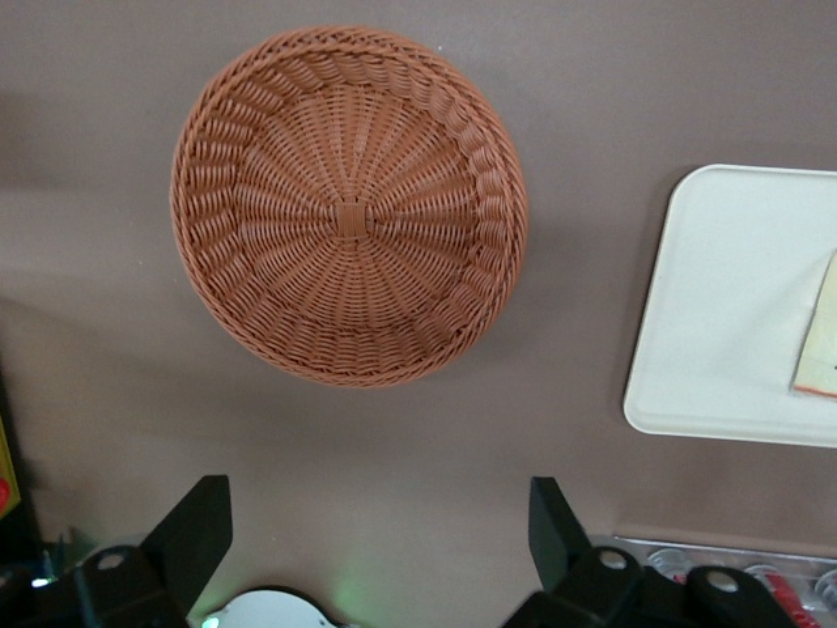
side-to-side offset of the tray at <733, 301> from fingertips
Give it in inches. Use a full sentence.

The horizontal offset in the image from the tool tip to the tray at <733, 301> is 12.0 inches to the right.

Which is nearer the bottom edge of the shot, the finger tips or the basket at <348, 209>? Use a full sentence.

The finger tips are nearer the bottom of the shot than the basket at <348, 209>.

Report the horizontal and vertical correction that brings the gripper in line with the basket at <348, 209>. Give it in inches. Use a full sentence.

To aim the arm at the basket at <348, 209>, jog it 2.0 inches to the left and 4.0 inches up.

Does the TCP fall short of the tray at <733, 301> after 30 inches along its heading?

no

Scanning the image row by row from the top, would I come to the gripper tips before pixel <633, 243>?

No.

